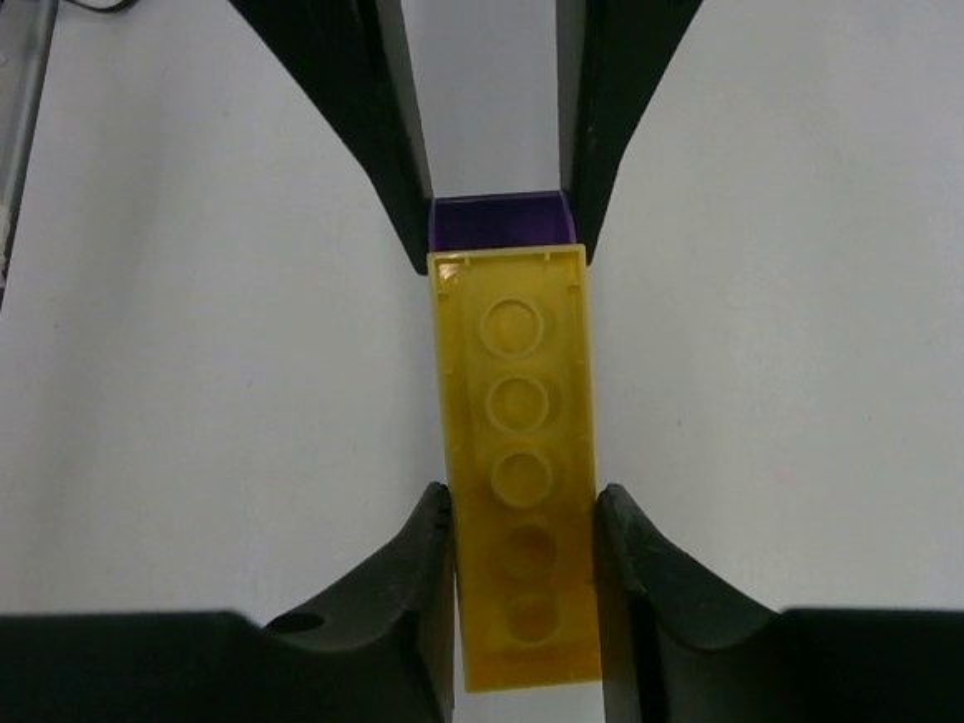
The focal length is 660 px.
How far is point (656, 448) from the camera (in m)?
0.260
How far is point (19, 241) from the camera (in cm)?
28.6
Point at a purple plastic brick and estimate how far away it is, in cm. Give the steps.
Location: (500, 219)
Edge pixels: (431, 225), (571, 216)
Apparent size = sqrt((571 - 431)^2 + (225 - 216)^2) = 140 px
Actual size: about 3.2 cm
Distance = focal length * actual size / apparent size = 660 * 3.2 / 140 = 15.1 cm
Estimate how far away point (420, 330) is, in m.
0.273
